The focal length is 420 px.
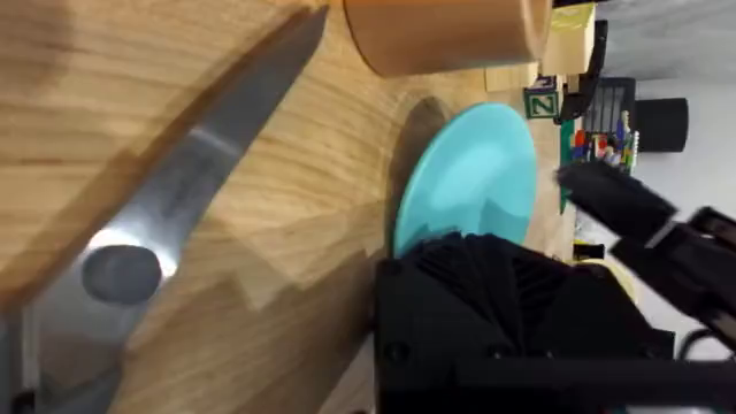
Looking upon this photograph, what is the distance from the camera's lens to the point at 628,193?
26.2 cm

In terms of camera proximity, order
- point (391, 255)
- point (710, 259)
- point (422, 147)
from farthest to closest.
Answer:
point (710, 259), point (422, 147), point (391, 255)

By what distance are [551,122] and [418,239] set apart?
0.461 metres

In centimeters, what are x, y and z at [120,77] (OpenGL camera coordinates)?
(-4.6, 2.5, -7.9)

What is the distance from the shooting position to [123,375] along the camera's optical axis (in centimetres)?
8.4

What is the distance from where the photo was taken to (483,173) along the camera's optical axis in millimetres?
202

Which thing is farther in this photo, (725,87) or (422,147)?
(725,87)

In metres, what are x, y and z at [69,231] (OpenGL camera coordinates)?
(-0.052, -0.004, -0.073)

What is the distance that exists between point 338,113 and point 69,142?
0.084 meters

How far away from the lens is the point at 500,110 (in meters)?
0.191

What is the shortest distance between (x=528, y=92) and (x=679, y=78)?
2.309 meters

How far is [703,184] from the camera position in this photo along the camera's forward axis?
2068 millimetres

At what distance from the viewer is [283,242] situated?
12.2cm

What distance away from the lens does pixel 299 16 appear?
0.120 meters

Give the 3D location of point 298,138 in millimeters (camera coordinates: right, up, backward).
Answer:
(-20, 22, -125)

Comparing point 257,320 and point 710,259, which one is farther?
point 710,259

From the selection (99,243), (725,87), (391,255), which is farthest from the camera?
(725,87)

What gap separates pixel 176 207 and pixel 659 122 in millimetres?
2518

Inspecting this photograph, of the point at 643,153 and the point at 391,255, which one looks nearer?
the point at 391,255

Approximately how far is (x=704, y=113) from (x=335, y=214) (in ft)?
8.596

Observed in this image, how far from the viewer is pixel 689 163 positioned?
2106mm

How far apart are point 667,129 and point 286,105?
2480mm

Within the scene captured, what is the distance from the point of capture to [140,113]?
0.272ft
